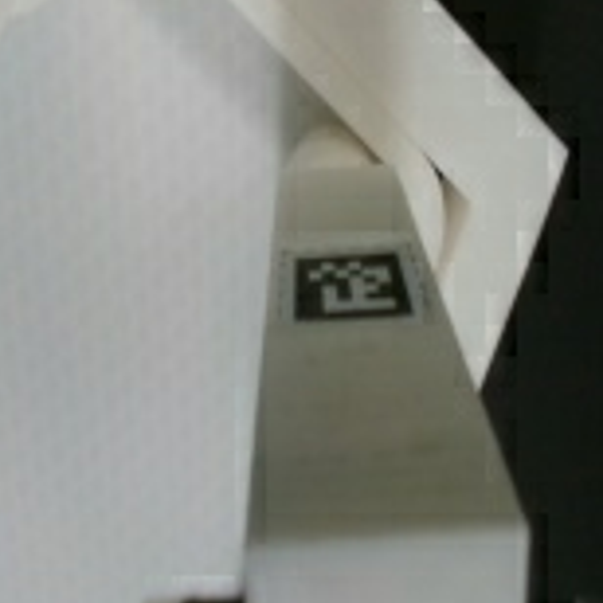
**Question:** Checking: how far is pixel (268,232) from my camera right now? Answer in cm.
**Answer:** 19.8cm

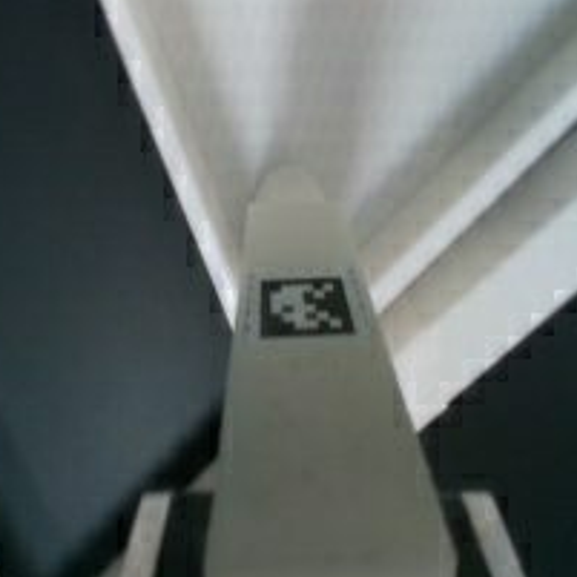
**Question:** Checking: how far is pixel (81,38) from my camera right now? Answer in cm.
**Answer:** 16.4cm

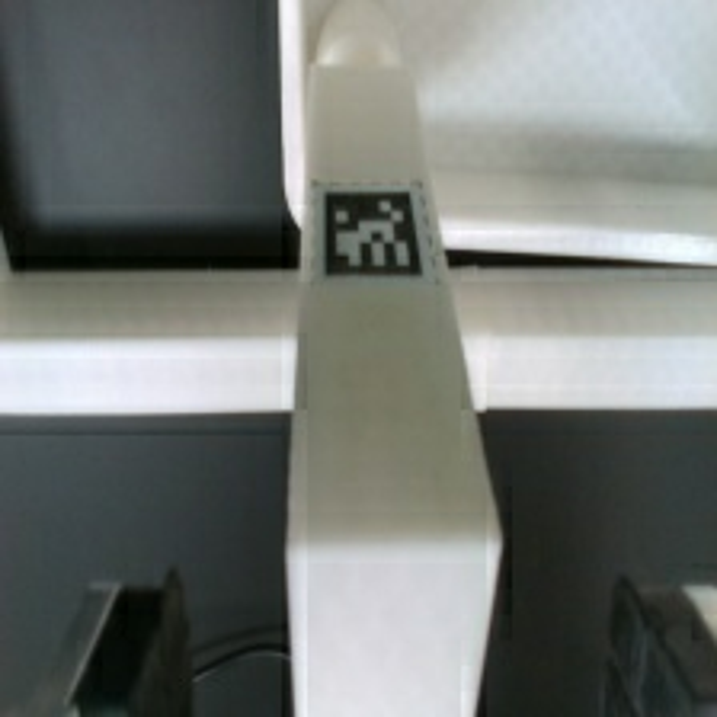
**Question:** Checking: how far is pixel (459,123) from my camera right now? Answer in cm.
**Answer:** 19.7cm

